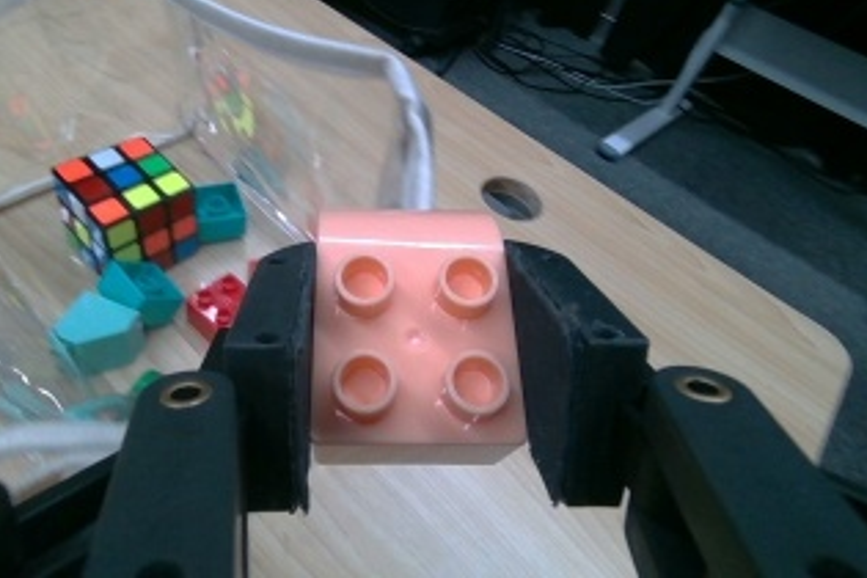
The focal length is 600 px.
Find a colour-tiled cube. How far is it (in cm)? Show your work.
Location: (122, 188)
Edge pixels: (70, 231), (191, 187)
Size in the image = sqrt((191 - 70)^2 + (231 - 187)^2) = 129 px
Physical size ≈ 7.3 cm
Depth = focal length * physical size / size in the image = 600 * 7.3 / 129 = 34.0 cm
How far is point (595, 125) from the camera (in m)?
1.801
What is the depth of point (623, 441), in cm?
7.1
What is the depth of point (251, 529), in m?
0.272
